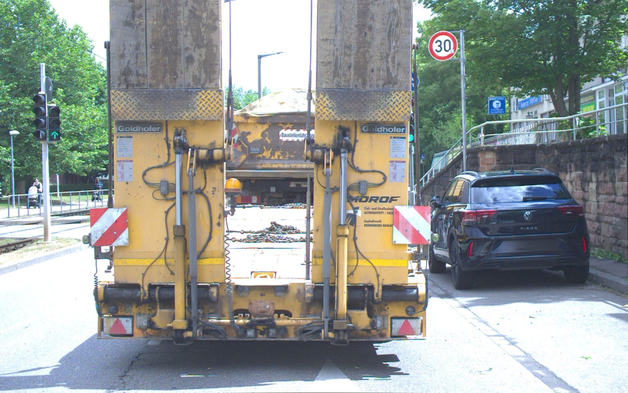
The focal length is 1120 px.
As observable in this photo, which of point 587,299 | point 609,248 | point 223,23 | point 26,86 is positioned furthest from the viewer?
point 26,86

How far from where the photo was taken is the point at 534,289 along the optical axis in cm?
1480

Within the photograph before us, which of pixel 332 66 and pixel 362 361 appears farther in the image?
pixel 362 361

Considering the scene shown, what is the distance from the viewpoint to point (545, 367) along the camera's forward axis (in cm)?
903

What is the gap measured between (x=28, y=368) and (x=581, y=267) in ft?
26.6

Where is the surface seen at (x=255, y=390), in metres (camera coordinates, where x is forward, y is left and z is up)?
(8.11, 0.41, -1.42)

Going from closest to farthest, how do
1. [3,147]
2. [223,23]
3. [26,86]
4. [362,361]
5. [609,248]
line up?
[223,23], [362,361], [609,248], [26,86], [3,147]

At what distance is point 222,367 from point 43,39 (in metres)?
58.5

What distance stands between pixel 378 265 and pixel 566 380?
5.51 ft

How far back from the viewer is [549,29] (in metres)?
27.5

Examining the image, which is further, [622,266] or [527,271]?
[622,266]

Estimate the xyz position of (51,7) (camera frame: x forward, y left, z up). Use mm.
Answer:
(65581, 15265, 10749)

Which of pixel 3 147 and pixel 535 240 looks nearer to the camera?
pixel 535 240

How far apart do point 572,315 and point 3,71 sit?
2208 inches

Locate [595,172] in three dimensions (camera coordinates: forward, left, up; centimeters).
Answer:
(1831, -464, 32)

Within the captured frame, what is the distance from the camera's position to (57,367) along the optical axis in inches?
357

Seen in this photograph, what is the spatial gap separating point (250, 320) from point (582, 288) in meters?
7.28

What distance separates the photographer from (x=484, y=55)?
25.0 metres

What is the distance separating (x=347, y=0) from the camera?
8303mm

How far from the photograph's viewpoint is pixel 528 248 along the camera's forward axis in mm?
14263

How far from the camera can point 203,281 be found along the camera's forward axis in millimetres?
8324

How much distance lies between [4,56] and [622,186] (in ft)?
174

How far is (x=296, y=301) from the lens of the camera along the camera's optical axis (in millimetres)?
8559
